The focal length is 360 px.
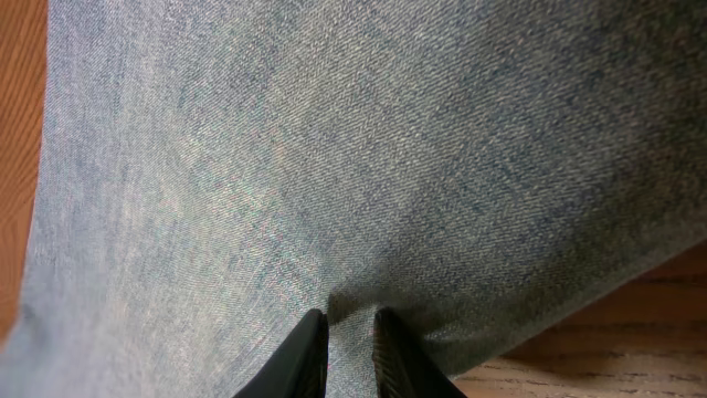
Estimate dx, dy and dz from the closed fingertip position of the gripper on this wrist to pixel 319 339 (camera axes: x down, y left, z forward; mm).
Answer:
(-2, 7, -13)

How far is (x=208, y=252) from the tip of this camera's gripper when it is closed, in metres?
0.067

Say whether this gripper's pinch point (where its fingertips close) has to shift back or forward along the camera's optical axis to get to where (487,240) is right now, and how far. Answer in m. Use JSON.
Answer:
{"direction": "back", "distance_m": 0.020}

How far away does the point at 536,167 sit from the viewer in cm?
6.6

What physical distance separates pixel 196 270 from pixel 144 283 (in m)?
0.054

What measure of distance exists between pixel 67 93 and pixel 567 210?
0.619 feet

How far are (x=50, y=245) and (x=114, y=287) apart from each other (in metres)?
0.080

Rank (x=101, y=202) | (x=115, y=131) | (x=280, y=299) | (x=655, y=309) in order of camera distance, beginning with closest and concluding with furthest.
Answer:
1. (x=655, y=309)
2. (x=280, y=299)
3. (x=115, y=131)
4. (x=101, y=202)

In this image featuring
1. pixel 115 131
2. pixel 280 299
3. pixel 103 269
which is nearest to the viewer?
pixel 280 299

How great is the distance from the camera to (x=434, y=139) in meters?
0.074

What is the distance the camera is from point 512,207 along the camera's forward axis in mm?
70

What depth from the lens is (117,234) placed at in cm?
17.6

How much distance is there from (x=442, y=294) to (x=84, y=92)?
15.8 centimetres

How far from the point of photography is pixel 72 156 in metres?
0.172

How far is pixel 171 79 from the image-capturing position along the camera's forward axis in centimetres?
11.3

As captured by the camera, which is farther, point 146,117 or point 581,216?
point 146,117

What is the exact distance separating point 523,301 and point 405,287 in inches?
1.02

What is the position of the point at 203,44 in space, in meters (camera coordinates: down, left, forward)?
(-0.043, 0.041, 0.099)

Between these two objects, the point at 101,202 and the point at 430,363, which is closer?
the point at 430,363

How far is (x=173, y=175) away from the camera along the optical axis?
130mm

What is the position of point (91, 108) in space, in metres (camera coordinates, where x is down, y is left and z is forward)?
(-0.037, 0.107, 0.147)

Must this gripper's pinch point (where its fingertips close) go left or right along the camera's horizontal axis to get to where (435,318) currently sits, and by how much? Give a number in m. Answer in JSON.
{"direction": "right", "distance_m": 0.021}

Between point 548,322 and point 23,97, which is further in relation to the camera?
point 23,97

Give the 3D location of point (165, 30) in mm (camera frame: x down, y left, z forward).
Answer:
(-50, 55, 106)

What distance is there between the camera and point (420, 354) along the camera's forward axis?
2.66 inches

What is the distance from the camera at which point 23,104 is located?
18.3 centimetres

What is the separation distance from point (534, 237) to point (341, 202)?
4.4 cm
